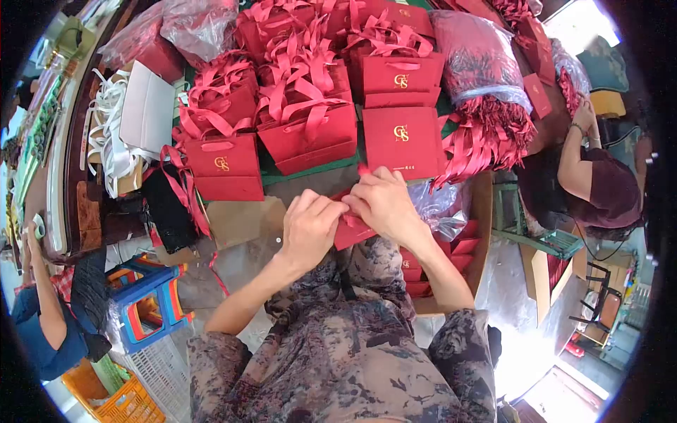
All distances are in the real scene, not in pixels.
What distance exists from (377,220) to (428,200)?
1.617 feet

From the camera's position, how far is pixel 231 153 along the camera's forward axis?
1.130 feet

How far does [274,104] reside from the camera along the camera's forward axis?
27.6 cm

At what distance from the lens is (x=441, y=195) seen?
2.216 feet

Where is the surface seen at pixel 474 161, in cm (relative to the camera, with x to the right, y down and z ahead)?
(32.6, -10.8, 39.8)

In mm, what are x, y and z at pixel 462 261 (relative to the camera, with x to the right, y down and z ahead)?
(563, 216, 779)

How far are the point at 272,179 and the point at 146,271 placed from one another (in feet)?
2.919

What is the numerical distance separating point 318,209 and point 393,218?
0.102 metres

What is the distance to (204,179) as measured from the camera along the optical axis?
37.9 centimetres

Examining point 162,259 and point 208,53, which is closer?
point 208,53

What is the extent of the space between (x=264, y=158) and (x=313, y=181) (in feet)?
0.344

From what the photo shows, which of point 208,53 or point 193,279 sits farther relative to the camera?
point 193,279

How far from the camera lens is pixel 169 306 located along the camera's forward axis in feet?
2.408

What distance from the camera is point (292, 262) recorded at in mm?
298

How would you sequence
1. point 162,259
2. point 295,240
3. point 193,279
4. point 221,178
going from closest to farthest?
1. point 295,240
2. point 221,178
3. point 162,259
4. point 193,279

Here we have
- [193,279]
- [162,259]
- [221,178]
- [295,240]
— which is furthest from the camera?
[193,279]

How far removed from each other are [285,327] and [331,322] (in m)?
0.103

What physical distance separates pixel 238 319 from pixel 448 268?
0.350 m

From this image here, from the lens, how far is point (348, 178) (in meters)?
0.442

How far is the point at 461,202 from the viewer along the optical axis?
0.714m

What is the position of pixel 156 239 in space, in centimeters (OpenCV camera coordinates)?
(-43.5, 7.6, 41.6)

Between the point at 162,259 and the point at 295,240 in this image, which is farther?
the point at 162,259

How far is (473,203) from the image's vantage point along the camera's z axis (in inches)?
32.40
